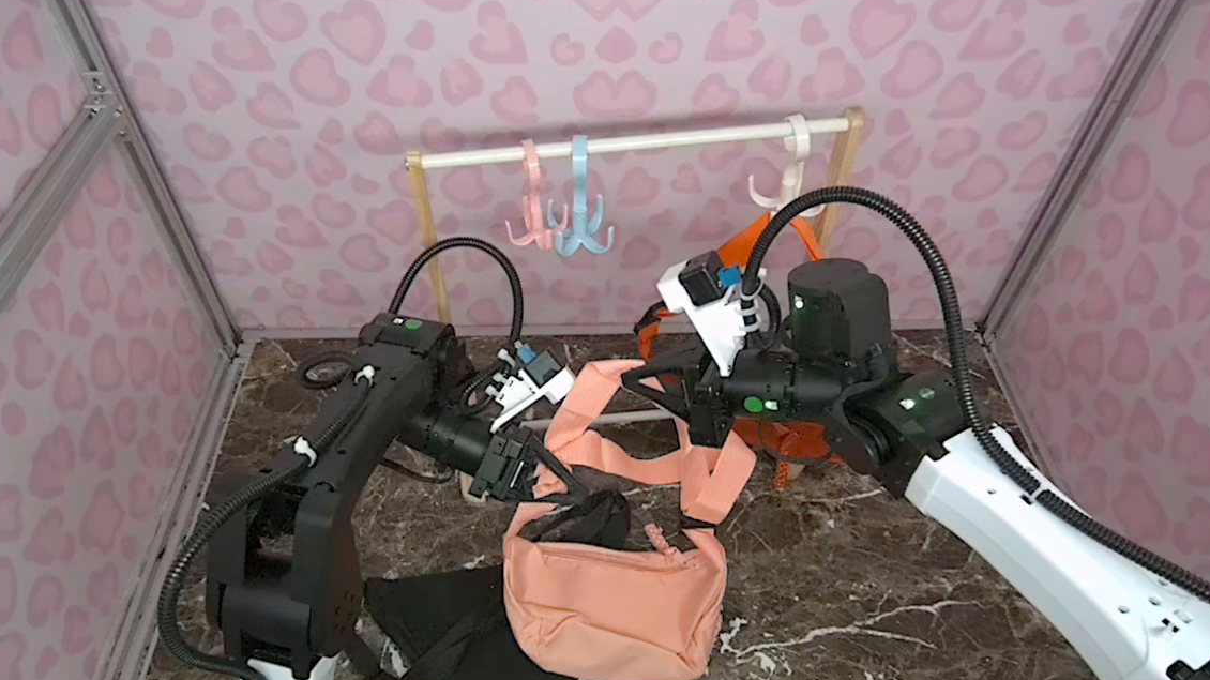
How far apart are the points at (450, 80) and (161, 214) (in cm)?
43.1
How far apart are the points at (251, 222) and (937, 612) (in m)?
1.020
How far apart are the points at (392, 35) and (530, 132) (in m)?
0.196
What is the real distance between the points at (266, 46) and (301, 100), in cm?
7.0
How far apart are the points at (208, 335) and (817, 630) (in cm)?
96.4
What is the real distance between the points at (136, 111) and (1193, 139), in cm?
121.6
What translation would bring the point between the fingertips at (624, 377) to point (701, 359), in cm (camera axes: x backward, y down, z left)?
7.0, -1.3, -5.8
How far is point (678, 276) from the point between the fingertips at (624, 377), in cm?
13.0
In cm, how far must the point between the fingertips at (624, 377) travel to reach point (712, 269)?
14.5
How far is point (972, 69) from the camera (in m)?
0.958
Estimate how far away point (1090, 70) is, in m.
0.959
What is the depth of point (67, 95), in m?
0.901
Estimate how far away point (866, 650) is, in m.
0.910
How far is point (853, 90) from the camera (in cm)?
98.1
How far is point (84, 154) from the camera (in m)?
0.869
